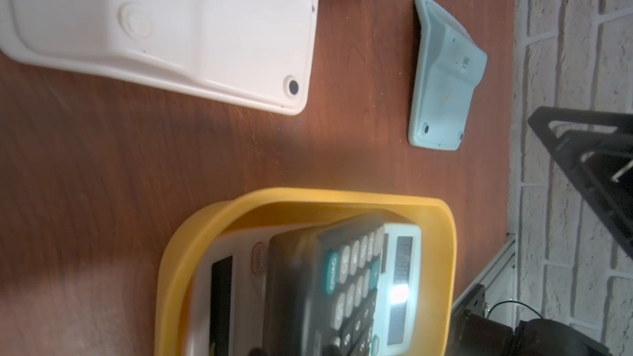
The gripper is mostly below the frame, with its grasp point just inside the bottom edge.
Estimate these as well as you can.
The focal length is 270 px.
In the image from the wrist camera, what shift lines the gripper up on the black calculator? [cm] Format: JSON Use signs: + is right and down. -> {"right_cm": 0.8, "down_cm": -3.1}
